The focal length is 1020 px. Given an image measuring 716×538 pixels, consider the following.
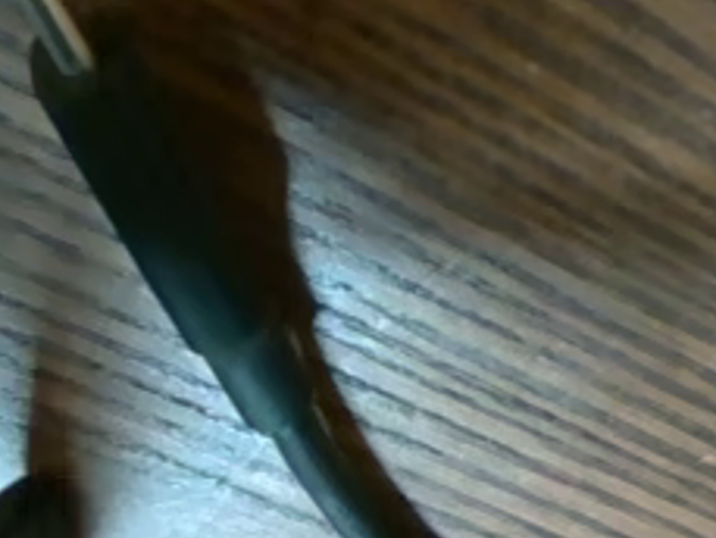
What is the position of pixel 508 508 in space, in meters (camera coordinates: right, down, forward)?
(0.015, 0.023, 0.100)

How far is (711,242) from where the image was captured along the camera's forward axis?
81 millimetres

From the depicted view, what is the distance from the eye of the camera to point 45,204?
8.0 cm

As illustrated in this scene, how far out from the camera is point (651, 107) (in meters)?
0.074

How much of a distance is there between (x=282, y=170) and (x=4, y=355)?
3.1 centimetres

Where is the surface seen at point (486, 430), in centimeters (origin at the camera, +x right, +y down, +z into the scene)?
(1.2, 1.4, 9.4)

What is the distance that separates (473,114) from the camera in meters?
0.075

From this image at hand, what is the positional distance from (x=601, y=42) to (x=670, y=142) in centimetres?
1.0

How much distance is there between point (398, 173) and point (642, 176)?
0.75 inches

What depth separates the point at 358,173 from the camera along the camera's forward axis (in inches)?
3.08

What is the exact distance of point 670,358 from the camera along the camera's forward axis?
8.8 cm

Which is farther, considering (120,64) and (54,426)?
(54,426)

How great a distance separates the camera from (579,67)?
0.072 meters

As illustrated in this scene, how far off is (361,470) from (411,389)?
0.011 meters

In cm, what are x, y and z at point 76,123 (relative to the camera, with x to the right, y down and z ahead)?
(-2.0, -1.0, 7.2)

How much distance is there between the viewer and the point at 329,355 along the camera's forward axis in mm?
89

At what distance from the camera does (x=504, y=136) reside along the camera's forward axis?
0.076 meters
